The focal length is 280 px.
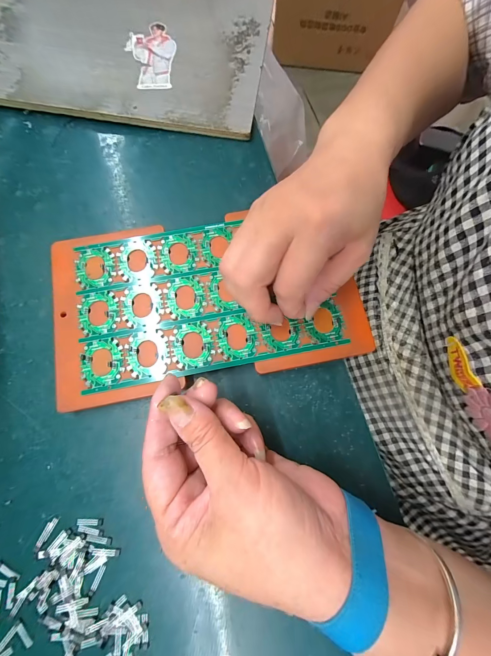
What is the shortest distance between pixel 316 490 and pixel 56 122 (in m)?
0.391

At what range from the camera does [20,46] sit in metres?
0.289

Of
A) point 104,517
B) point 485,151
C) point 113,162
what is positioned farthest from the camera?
point 113,162

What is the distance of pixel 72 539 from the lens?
19.3 centimetres

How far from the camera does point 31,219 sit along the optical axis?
0.256 meters

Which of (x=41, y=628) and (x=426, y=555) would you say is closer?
(x=426, y=555)

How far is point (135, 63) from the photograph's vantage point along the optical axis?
28.8 cm

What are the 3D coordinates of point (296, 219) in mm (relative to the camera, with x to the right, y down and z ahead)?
(28, -60, 158)

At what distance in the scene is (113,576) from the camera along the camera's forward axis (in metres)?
0.189

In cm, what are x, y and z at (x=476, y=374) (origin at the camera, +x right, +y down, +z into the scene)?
(14.1, 2.8, 17.3)

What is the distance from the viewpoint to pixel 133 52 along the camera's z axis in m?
0.293

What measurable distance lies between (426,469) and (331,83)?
1.604m

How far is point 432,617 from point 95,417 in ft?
0.738

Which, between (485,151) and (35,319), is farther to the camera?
(35,319)

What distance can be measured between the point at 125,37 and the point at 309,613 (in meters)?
0.483

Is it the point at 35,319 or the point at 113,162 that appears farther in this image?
the point at 113,162

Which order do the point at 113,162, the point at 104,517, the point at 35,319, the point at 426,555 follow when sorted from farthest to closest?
the point at 113,162
the point at 35,319
the point at 104,517
the point at 426,555

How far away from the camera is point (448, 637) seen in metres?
0.126

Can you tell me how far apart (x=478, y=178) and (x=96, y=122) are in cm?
33.3

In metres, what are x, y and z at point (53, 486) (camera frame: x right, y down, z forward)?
(-0.137, 0.113, 0.203)

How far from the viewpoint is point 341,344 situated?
0.708ft

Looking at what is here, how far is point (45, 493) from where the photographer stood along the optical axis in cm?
20.2

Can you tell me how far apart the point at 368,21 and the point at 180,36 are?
132.0 centimetres
